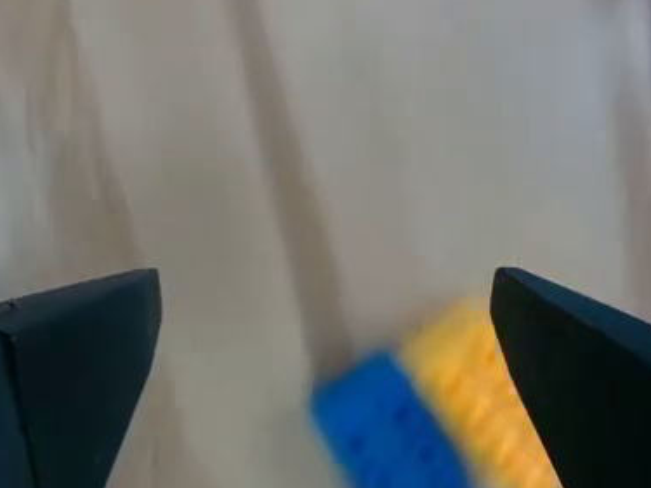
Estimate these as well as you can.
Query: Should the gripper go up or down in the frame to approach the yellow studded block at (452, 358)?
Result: down
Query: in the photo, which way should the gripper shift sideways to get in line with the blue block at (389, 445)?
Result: right
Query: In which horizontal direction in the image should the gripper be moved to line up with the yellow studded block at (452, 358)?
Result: right
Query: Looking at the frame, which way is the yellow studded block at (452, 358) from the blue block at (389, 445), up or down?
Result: up
